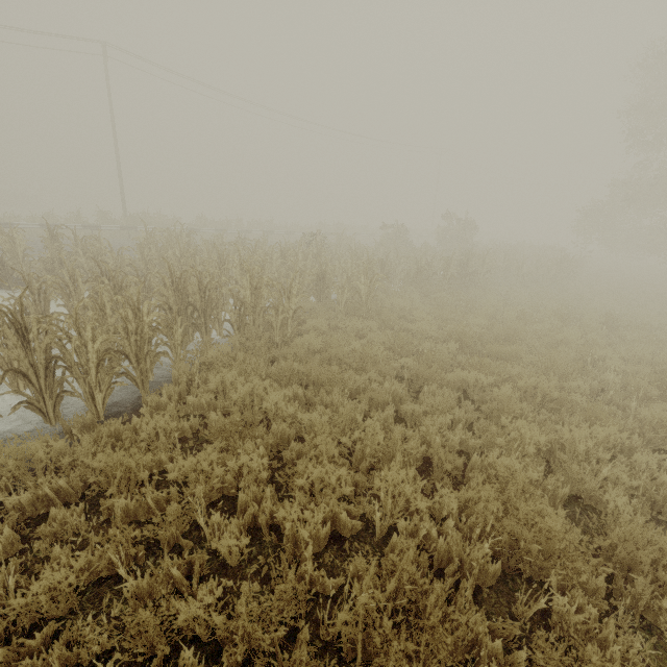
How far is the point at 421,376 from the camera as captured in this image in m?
6.30

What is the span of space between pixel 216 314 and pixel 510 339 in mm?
7757

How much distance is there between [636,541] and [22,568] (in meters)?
5.62

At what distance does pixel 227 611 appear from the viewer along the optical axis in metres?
2.73

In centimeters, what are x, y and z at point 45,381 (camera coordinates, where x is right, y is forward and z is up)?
(-390, 451, -66)

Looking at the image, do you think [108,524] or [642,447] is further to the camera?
[642,447]

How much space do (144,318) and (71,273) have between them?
10.2ft

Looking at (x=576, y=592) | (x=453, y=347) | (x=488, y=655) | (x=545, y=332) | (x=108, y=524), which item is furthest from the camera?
(x=545, y=332)

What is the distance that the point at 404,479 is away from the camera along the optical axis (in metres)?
3.61

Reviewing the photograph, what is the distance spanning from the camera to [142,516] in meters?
3.46

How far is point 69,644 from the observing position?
2.47m

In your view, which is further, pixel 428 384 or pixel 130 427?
pixel 428 384

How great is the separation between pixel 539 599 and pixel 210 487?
3.23m

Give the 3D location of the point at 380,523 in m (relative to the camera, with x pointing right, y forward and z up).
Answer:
(0.48, 3.36, -1.91)

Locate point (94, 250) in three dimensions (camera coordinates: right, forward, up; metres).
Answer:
(-7.74, 10.80, 2.68)

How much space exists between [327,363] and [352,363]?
2.51 feet

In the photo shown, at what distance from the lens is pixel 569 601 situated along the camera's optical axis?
2809 mm

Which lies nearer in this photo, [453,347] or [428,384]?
[428,384]

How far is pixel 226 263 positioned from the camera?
33.1 ft

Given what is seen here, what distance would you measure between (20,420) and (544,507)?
699 cm

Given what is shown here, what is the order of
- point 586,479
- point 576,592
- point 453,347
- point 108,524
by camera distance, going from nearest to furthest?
point 576,592 < point 108,524 < point 586,479 < point 453,347

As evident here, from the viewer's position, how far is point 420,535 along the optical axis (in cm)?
329

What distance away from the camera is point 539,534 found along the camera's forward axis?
2.97 meters
